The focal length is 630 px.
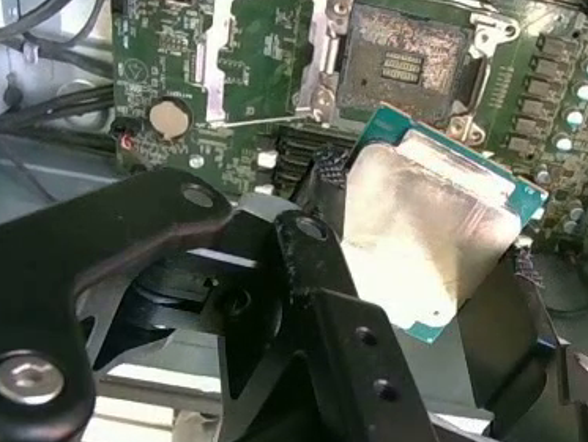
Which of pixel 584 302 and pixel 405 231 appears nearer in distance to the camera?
pixel 405 231

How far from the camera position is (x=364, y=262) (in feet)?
0.488

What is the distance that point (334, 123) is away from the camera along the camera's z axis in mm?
333

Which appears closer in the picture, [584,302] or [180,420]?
[584,302]

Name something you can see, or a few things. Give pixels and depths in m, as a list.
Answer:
- cpu cover (257, 44): 0.319 m

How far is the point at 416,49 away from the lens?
0.305m

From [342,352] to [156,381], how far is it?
6.82 inches

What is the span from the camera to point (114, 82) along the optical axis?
0.341m

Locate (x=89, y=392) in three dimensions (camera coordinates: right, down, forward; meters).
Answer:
(-0.021, 0.018, 0.066)

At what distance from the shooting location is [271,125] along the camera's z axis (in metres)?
0.340

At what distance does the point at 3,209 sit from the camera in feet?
1.075

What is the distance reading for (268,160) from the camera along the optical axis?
1.085 feet

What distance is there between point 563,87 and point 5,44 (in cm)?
28.4

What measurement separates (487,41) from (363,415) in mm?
265

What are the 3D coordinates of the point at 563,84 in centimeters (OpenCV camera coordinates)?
(13.6, -6.9, 30.6)

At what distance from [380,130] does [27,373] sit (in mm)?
91

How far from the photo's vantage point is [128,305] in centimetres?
10.2

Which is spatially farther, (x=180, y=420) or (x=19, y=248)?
(x=180, y=420)
